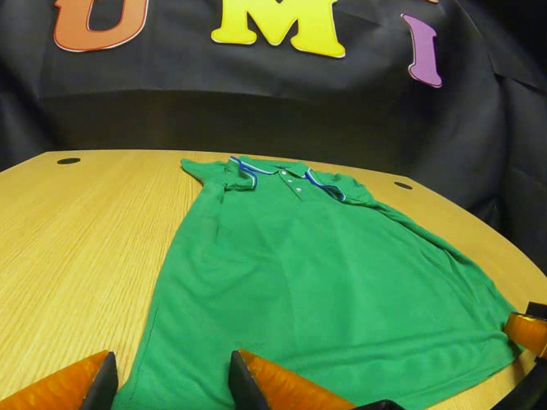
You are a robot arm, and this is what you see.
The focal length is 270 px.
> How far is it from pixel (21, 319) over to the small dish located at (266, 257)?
I can't spot any small dish.
> At which pixel can you see the green polo shirt, and how far away, in m?
(312, 285), 0.204 m
> Which is farther out, pixel (124, 230) or the wooden table located at (7, 270)?
pixel (124, 230)
> Need to know if pixel (1, 79) is further from the camera than pixel (120, 253). Answer yes or no.
yes
